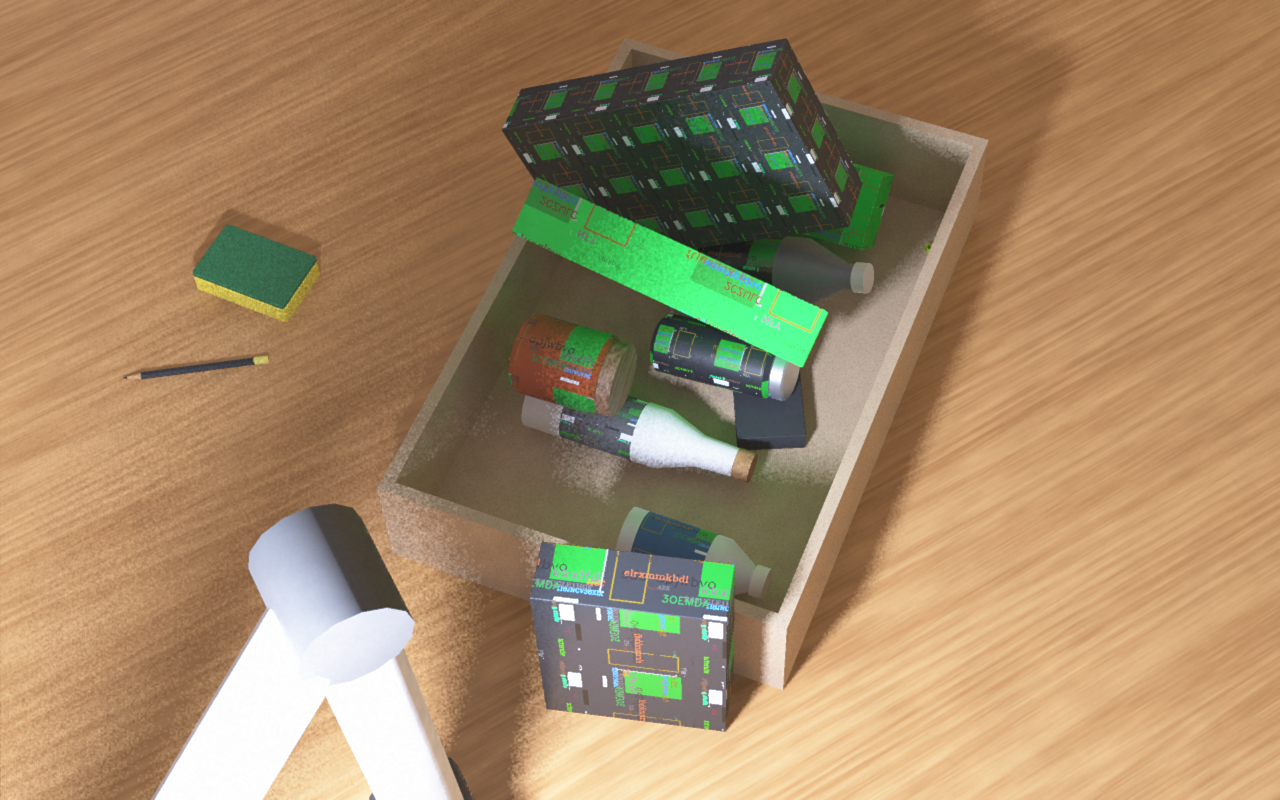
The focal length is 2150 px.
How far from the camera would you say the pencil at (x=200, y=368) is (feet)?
7.2 feet
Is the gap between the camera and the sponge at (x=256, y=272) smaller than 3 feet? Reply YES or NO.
NO
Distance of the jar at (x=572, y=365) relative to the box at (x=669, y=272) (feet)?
0.6 feet
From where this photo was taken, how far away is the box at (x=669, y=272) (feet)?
6.2 feet
